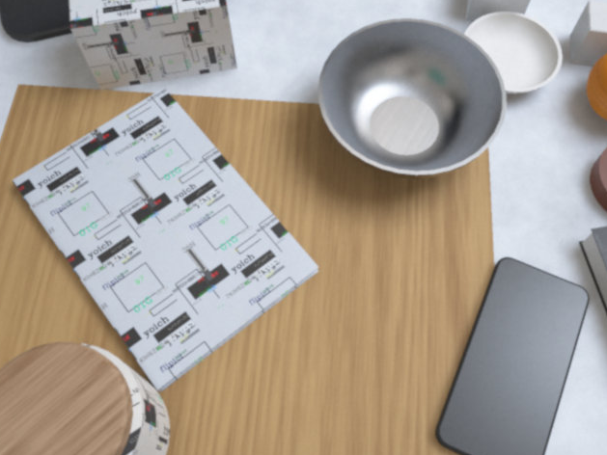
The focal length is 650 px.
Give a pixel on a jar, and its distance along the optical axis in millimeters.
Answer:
(69, 426), 347 millimeters

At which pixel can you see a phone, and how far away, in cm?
[513,370], 44.9 cm

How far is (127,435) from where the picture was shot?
0.355 metres

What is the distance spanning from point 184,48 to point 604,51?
0.352 meters

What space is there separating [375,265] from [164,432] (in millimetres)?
188

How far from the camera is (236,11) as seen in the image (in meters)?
0.591

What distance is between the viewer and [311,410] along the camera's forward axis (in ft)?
1.471

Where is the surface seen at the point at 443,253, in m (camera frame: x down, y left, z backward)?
(0.019, -0.106, -0.493)

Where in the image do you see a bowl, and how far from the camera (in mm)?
[518, 49], 565 mm

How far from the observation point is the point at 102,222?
0.496 metres

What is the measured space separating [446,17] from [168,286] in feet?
1.131

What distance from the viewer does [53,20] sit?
1.887 ft

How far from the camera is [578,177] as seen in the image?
518 millimetres

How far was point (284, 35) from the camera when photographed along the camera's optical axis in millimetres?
579

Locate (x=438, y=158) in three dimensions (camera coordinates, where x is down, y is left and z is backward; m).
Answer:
(-0.055, -0.108, -0.516)

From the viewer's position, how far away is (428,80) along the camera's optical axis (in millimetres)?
543

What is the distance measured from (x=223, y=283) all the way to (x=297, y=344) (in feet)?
0.227
